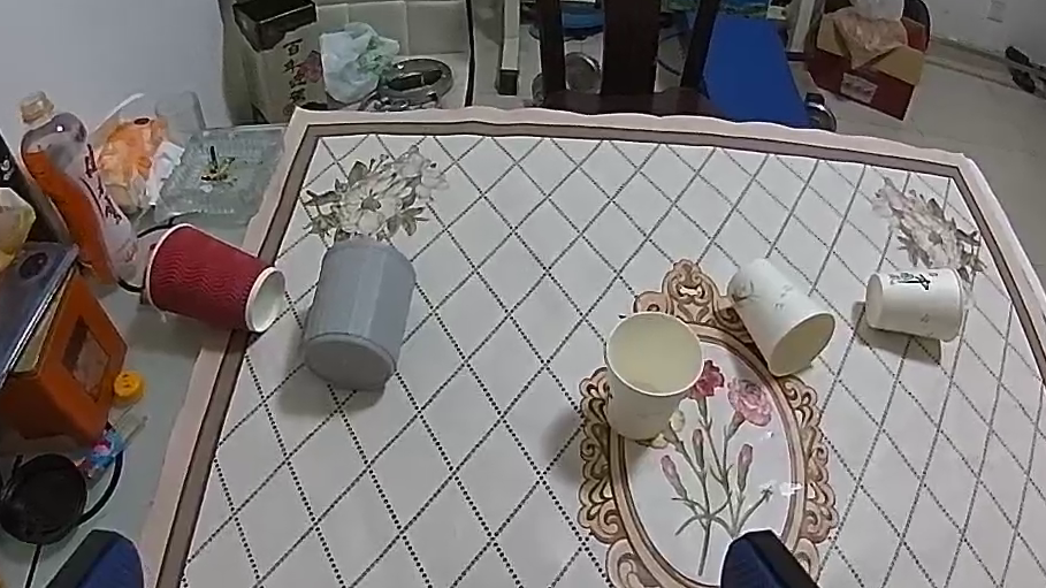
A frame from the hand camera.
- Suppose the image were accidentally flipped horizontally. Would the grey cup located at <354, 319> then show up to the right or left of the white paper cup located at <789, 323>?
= right
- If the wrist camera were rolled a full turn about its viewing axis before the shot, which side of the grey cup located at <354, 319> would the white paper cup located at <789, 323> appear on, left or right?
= right
